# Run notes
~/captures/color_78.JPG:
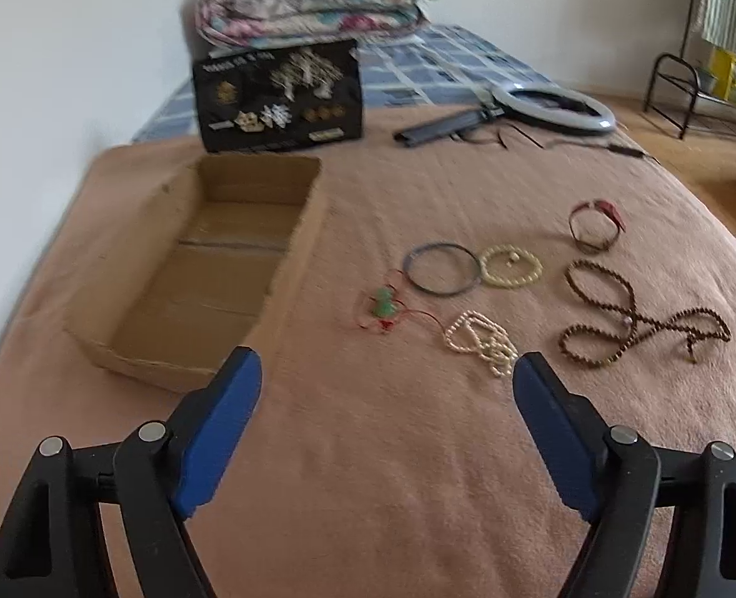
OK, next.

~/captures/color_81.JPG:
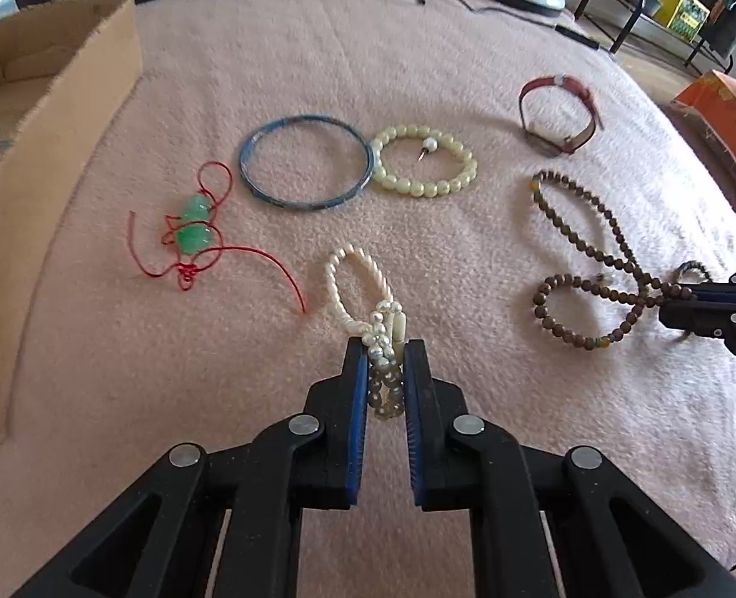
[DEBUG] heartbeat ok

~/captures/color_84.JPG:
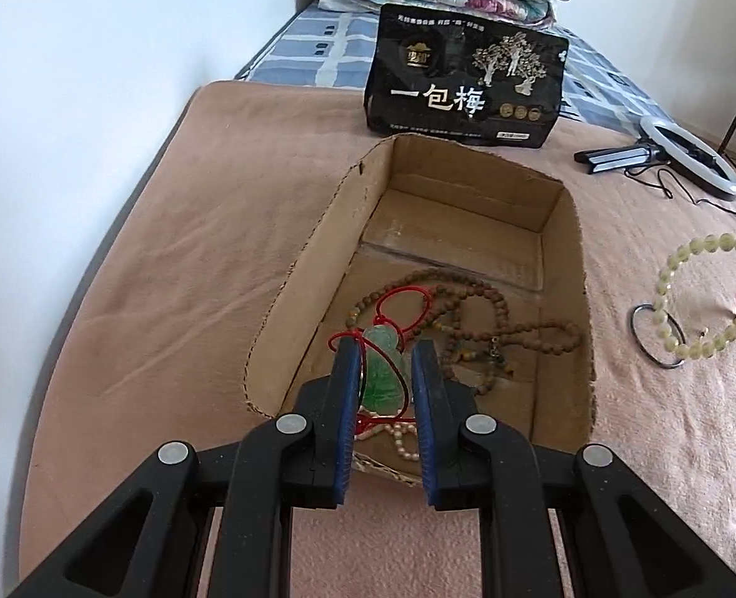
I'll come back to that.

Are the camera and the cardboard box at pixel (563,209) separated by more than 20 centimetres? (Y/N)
Y
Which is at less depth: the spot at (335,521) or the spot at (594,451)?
spot at (594,451)
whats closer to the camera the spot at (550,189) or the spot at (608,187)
spot at (550,189)
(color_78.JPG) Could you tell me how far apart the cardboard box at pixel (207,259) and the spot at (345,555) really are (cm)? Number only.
29.4
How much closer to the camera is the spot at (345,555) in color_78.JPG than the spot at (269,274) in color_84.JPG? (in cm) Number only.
8.4
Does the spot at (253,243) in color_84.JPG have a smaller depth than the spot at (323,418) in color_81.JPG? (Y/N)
N
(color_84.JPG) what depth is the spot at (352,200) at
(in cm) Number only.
27.8
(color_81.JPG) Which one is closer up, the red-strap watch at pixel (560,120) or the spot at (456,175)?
spot at (456,175)
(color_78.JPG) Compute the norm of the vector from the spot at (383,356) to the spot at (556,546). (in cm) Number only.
19.1
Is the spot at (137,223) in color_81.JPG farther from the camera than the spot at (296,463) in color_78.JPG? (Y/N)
N
